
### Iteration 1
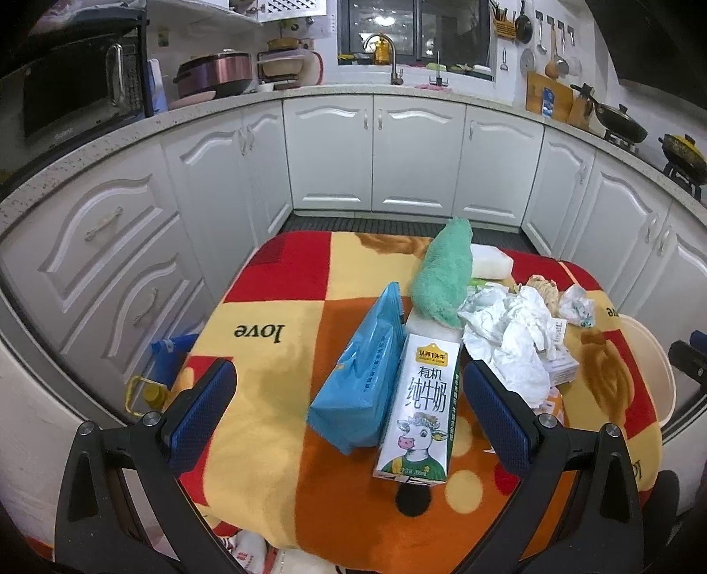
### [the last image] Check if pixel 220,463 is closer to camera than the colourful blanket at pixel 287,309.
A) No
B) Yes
B) Yes

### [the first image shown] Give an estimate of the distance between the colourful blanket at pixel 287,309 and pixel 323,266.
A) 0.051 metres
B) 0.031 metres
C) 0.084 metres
C) 0.084 metres


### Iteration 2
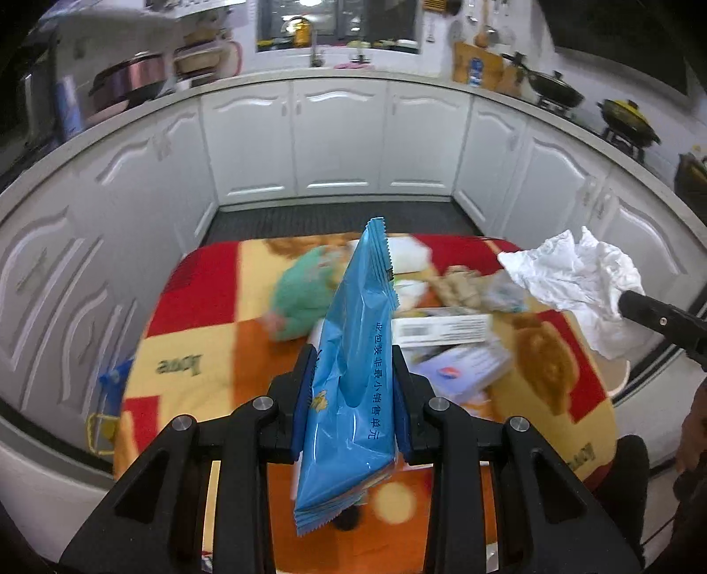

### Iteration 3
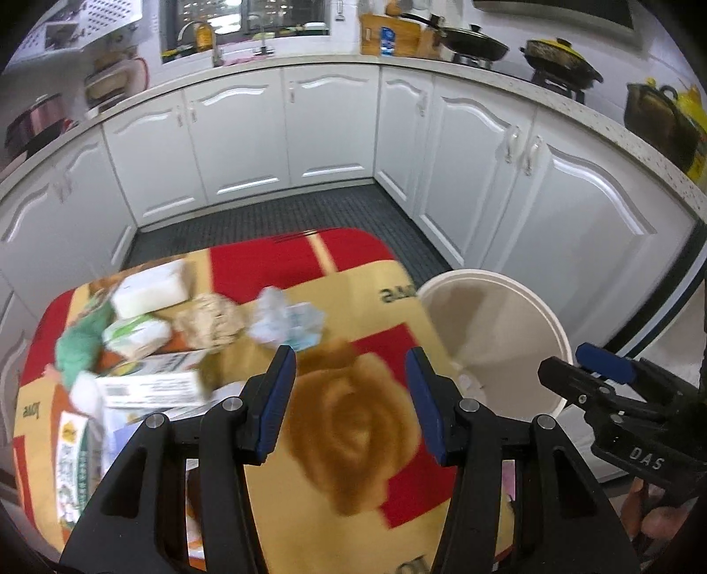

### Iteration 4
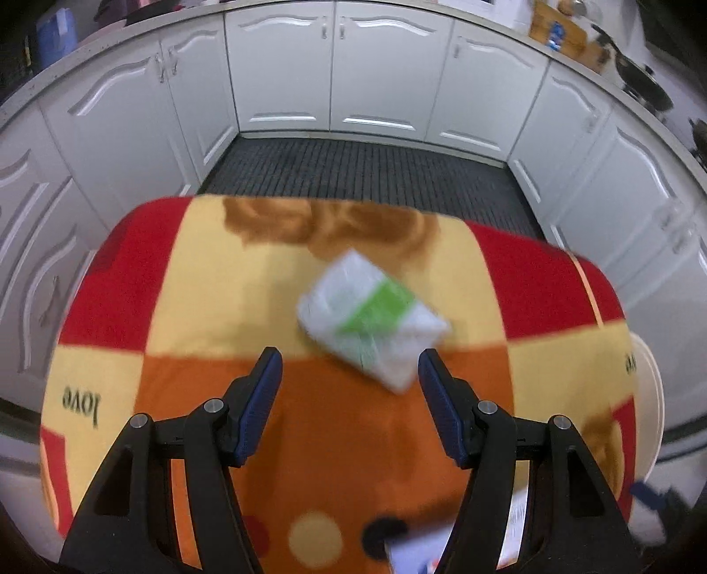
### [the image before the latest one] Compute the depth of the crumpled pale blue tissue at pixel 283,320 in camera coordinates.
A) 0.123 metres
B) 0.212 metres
B) 0.212 metres

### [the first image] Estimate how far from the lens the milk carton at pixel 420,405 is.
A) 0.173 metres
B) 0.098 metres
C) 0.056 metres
A) 0.173 metres

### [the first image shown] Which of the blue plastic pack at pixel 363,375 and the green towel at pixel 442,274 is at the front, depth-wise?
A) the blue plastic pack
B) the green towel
A) the blue plastic pack

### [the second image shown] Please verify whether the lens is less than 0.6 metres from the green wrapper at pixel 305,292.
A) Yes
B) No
A) Yes

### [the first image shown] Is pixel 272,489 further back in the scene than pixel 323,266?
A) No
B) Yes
A) No

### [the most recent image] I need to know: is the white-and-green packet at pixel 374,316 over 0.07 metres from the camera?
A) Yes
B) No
A) Yes

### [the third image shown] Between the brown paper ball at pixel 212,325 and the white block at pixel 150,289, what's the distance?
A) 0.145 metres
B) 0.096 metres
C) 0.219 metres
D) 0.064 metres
B) 0.096 metres

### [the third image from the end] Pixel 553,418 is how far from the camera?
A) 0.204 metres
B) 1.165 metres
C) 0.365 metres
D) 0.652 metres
A) 0.204 metres

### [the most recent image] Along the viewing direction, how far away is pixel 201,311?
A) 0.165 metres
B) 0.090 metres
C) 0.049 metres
A) 0.165 metres

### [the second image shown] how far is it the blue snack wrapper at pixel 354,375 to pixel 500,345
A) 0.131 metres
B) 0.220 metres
B) 0.220 metres

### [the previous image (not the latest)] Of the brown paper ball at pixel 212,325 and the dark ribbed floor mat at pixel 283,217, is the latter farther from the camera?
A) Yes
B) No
A) Yes

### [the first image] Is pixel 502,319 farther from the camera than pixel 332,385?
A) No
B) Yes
B) Yes

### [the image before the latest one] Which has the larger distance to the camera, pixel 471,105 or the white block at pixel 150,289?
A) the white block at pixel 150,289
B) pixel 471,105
B) pixel 471,105

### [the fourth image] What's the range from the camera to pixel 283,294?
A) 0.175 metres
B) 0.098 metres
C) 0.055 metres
A) 0.175 metres

